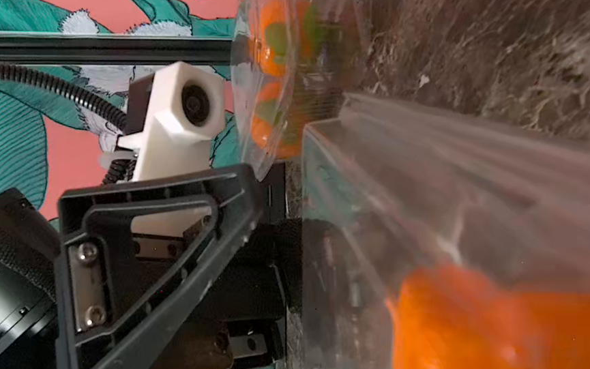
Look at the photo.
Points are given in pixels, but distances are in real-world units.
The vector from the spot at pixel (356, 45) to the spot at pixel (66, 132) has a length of 0.538 metres.
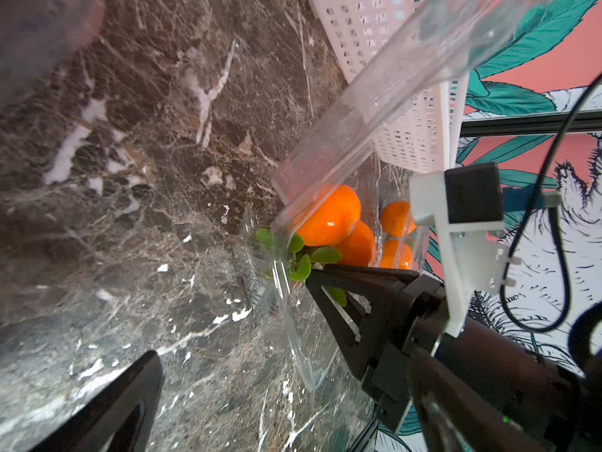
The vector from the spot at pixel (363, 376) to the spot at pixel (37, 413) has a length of 0.159 metres.
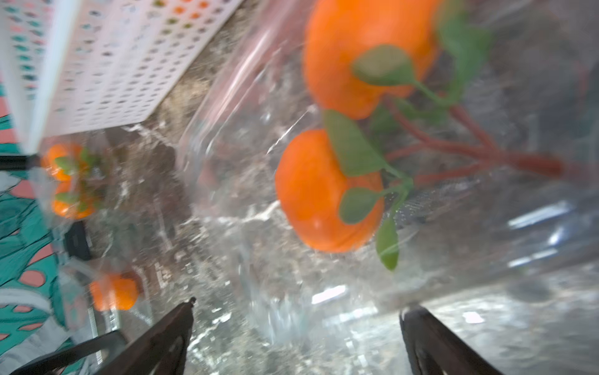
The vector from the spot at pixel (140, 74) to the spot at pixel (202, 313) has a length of 0.258 metres.
